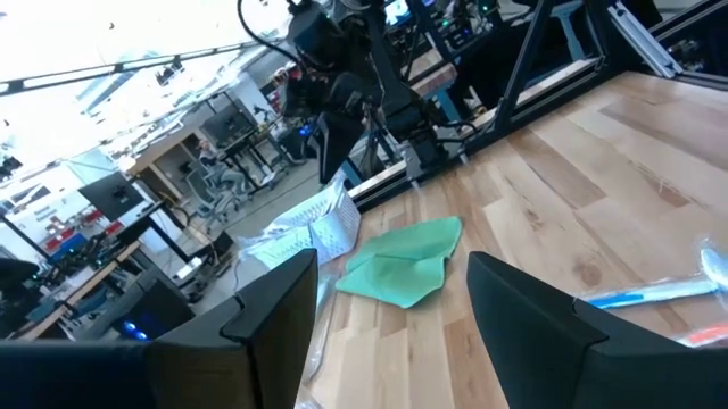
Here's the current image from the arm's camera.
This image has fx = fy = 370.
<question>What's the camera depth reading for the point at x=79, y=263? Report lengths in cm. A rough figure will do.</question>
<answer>329</answer>
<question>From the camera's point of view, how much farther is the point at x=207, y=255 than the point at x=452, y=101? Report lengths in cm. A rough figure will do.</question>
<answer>266</answer>
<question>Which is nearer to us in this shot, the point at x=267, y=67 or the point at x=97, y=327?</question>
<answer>point at x=97, y=327</answer>
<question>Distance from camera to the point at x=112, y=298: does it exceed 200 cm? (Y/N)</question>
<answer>Y</answer>
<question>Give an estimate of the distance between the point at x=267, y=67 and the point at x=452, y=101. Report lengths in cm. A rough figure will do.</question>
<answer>456</answer>
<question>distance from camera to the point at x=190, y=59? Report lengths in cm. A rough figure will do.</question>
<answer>511</answer>
